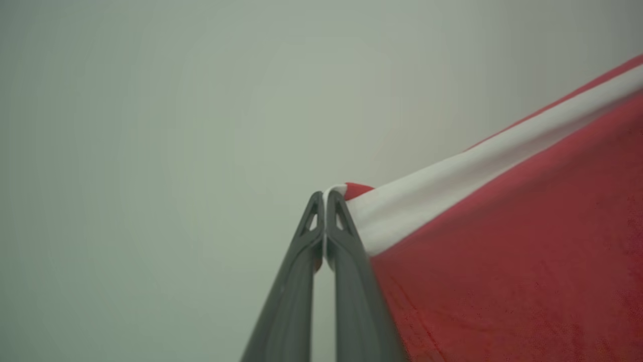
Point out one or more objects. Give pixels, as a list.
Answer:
- white waistband (452, 185)

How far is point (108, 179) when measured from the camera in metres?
0.332

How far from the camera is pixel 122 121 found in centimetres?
33.0
